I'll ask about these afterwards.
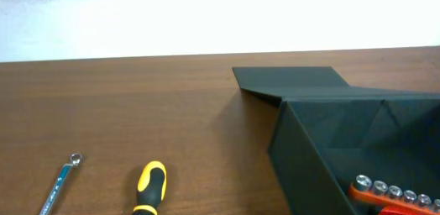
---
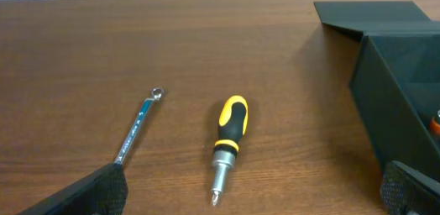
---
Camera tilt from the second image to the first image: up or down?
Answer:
up
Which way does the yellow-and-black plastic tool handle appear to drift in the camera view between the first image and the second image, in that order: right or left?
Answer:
right
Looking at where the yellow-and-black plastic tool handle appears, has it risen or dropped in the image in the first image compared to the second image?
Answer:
dropped
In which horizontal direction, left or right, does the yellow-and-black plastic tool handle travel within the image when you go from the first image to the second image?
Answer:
right
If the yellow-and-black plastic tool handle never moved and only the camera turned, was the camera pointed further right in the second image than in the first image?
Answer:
no
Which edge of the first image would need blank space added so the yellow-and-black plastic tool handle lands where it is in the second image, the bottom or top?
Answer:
bottom
